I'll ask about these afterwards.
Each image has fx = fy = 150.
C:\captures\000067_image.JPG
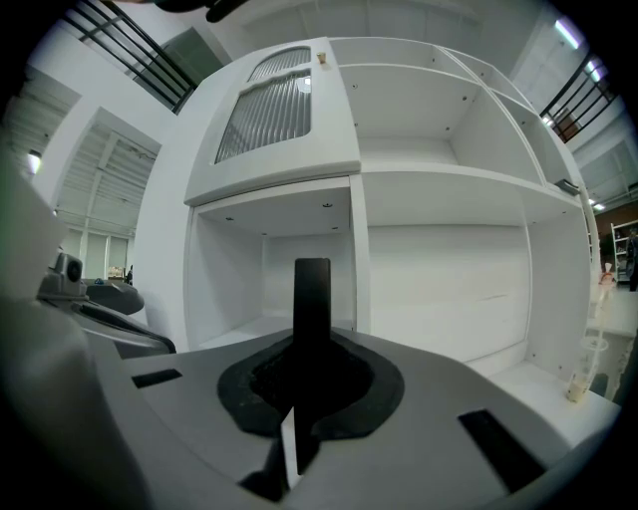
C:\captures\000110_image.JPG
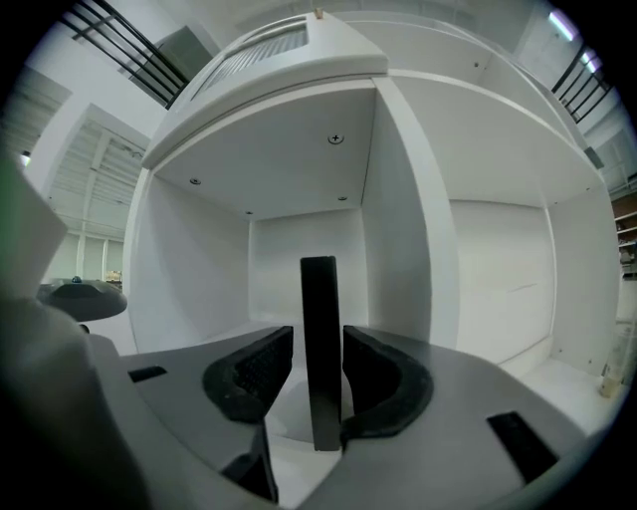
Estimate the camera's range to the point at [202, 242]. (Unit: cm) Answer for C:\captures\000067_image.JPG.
23.2 centimeters.
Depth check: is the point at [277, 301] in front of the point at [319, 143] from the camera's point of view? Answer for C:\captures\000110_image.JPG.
No.
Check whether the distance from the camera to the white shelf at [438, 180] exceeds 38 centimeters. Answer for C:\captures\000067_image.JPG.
No.
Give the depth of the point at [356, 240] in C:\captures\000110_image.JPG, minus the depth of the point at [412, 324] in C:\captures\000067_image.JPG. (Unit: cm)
-6.0 centimeters.
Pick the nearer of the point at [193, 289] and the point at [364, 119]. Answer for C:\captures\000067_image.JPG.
The point at [193, 289].
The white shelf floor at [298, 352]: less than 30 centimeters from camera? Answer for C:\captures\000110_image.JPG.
Yes.
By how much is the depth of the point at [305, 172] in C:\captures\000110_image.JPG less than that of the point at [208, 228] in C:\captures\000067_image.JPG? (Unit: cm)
6.7 centimeters.
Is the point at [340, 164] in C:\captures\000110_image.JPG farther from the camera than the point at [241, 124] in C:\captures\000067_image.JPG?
No.
